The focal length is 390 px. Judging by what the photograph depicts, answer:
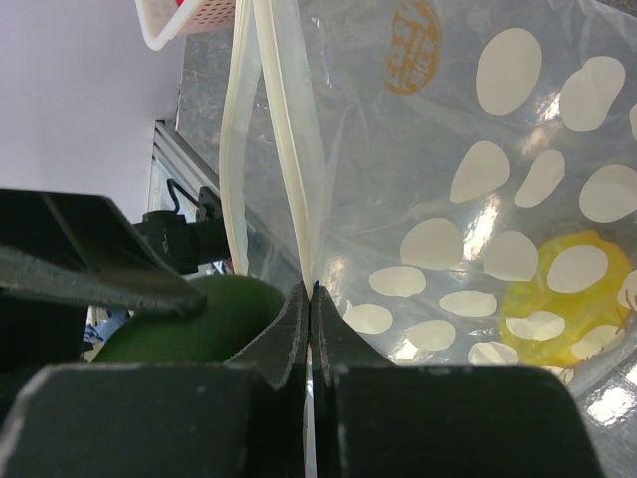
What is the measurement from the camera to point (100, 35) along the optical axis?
59.6cm

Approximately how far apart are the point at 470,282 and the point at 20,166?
70.9 centimetres

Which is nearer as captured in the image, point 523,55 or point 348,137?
point 523,55

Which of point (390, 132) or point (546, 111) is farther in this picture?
point (390, 132)

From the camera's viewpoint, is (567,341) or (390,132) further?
(390,132)

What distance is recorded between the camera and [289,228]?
48.8cm

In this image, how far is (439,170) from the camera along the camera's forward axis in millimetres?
312

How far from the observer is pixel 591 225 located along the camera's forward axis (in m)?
0.244

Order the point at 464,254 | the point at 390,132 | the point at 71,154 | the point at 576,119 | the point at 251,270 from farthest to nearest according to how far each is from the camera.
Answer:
the point at 71,154, the point at 251,270, the point at 390,132, the point at 464,254, the point at 576,119

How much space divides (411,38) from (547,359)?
0.841 ft

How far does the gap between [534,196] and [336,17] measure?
0.724ft

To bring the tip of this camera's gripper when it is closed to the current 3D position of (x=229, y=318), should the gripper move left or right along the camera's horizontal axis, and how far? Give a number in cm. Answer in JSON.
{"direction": "left", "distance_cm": 2.8}

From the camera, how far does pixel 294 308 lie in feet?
0.381

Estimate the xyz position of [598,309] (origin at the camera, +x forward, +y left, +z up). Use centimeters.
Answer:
(24.4, -17.9, -4.4)

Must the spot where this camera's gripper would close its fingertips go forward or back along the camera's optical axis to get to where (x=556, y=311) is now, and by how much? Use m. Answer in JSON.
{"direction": "forward", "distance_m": 0.113}

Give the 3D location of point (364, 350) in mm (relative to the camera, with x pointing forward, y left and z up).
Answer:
(85, -11, -24)

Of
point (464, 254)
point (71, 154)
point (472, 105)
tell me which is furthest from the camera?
point (71, 154)

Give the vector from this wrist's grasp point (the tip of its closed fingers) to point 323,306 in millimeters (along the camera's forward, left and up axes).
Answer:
(-32, -4, 1)

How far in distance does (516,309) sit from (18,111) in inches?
28.25

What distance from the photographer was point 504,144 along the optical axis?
27.4 centimetres

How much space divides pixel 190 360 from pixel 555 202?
25.1 cm

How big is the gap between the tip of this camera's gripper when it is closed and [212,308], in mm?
38

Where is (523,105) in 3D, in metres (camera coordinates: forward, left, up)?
(0.260, -0.139, 0.091)

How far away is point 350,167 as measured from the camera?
14.14 inches

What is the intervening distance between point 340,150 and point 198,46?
0.362m

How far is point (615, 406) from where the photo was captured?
0.256m

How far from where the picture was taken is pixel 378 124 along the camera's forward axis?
337 millimetres
